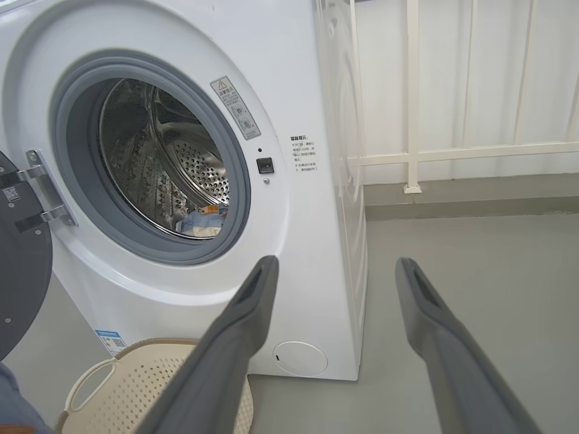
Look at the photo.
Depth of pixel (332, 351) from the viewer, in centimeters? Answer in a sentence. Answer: From the viewpoint of this photo, pixel (332, 351) is 52.3 cm away.
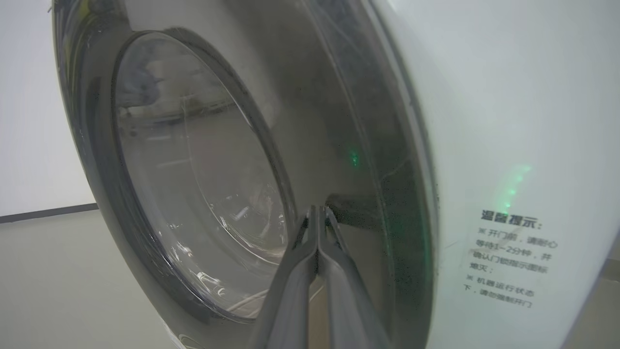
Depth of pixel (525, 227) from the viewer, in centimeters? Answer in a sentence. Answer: From the viewpoint of this photo, pixel (525, 227) is 8.0 cm away.
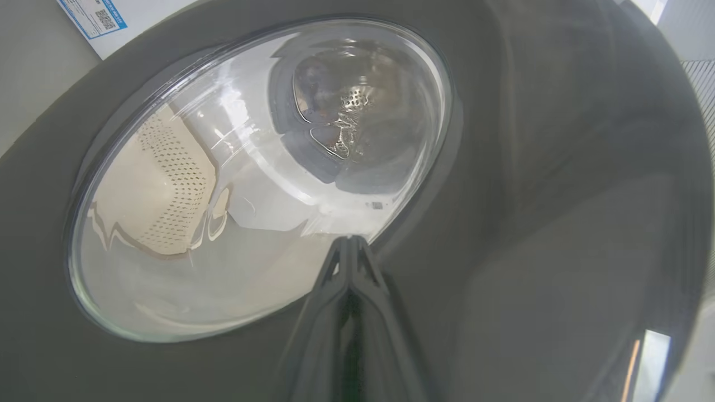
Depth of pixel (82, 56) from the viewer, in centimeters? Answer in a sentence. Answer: From the viewpoint of this photo, pixel (82, 56) is 43.9 cm away.
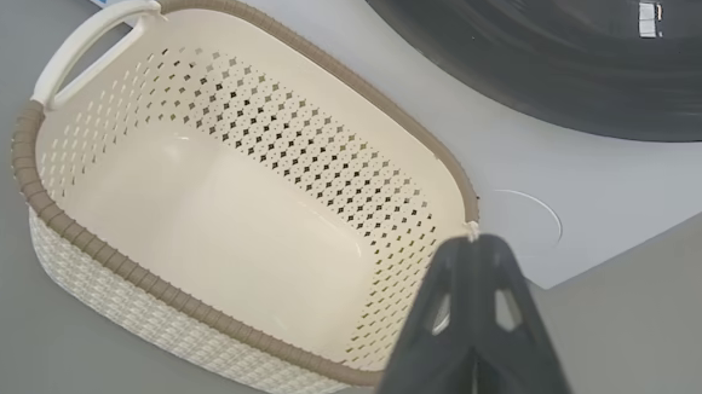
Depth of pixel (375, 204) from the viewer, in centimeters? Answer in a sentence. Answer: From the viewpoint of this photo, pixel (375, 204) is 55.0 cm away.
